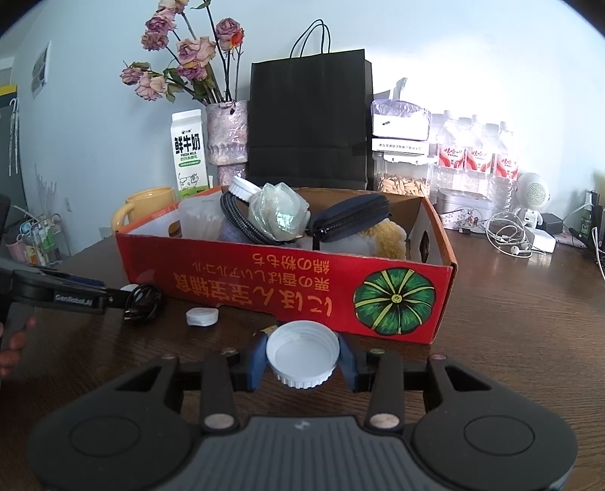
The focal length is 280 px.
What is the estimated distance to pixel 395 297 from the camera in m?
0.19

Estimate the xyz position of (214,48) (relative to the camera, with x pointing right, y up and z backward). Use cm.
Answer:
(-18.5, 46.5, -42.3)

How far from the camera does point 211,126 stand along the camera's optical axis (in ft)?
1.80

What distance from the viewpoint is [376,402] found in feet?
0.21

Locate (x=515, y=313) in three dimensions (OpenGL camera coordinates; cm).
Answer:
(22.3, -4.3, -23.1)

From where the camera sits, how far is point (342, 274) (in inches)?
7.70

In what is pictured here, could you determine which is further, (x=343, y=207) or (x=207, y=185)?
(x=207, y=185)

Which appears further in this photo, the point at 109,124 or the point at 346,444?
the point at 109,124

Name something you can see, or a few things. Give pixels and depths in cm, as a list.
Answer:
- white screw lid (303, 353): 13.2 cm
- box (265, 280): 21.9 cm
- black paper bag (309, 121): 49.4 cm

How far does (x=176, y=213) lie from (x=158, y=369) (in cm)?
32.1

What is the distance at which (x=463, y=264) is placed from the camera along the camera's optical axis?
0.33 metres

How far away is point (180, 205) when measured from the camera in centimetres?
30.4

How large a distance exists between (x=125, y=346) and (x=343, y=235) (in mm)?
212

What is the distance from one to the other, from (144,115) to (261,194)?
32.50 inches

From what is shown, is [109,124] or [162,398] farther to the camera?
[109,124]

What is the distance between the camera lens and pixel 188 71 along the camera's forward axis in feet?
1.41

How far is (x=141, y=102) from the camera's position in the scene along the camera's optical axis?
720mm

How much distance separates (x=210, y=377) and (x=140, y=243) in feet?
0.74
